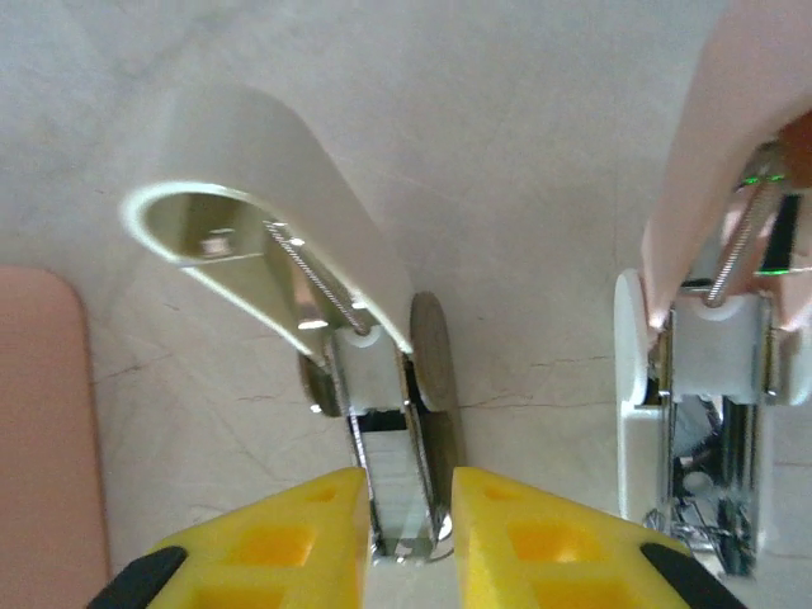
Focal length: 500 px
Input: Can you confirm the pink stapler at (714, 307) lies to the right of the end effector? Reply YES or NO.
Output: YES
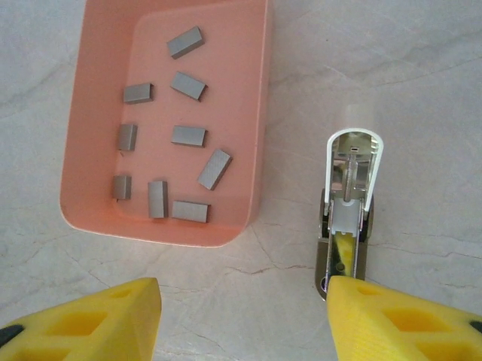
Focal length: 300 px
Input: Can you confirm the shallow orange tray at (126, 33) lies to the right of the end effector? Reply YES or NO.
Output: NO
